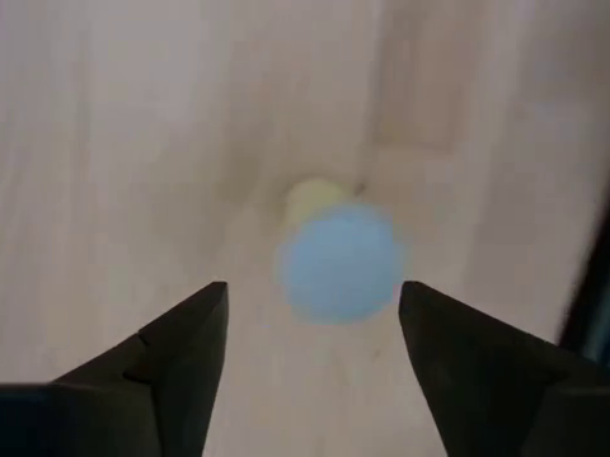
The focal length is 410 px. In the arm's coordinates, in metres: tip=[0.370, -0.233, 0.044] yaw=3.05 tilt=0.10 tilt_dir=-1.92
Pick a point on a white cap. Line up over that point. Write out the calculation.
White cap: at (338, 263)
Where the gripper would land: (298, 252)
Offset right in the picture ≈ 0.003 m
Offset up in the picture ≈ 0.017 m (measured parallel to the ground, though from here the point appears below the landing spot)
Picture right, in the arm's axes = (cos(yaw), sin(yaw)) = (cos(3.05), sin(3.05)) = (-0.996, 0.091)
Picture up, in the arm's axes = (-sin(yaw), cos(yaw)) = (-0.091, -0.996)
Move = offset right × picture right + offset up × picture up = 0.003 × (-0.996, 0.091) + 0.017 × (-0.091, -0.996) = (-0.005, -0.017) m
New position = tip + move = (0.370, -0.233) + (-0.005, -0.017) = (0.365, -0.250) m
Distance to move = √((-0.005)² + (-0.017)²) = 0.018 m
Already lined up (within 0.02 m)? 0.018 < 0.02, so yes
